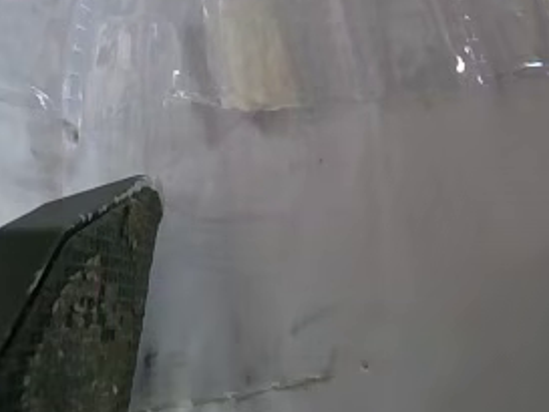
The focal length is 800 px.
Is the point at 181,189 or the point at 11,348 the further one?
the point at 181,189

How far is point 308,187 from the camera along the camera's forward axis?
105mm

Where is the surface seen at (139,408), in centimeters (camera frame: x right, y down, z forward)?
(-1.4, 2.2, 9.2)

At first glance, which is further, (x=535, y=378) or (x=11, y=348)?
(x=535, y=378)

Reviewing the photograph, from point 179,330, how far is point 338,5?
0.06m

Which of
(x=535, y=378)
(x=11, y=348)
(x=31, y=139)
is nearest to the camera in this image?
(x=11, y=348)

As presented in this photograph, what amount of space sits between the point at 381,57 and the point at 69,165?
46mm

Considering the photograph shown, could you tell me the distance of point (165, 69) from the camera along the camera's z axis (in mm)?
119

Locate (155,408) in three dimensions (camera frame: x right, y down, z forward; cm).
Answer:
(-1.3, 2.2, 9.1)

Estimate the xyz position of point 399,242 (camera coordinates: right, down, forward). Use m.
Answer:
(0.016, 0.004, 0.100)

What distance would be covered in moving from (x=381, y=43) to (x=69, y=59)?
0.05 m

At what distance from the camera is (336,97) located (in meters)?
0.11

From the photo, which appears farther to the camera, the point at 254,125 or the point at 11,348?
the point at 254,125

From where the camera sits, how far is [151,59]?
12.0cm

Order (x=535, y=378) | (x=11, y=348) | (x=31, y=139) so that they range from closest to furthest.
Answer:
1. (x=11, y=348)
2. (x=535, y=378)
3. (x=31, y=139)

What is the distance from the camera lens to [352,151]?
107mm

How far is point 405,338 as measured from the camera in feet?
0.30

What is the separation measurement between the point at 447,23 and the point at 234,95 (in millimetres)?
34

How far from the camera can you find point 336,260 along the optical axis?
3.90 inches

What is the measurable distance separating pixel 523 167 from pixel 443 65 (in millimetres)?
21

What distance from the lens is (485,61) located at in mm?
113

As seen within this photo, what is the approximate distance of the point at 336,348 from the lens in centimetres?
9.3

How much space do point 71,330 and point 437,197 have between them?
0.05 meters
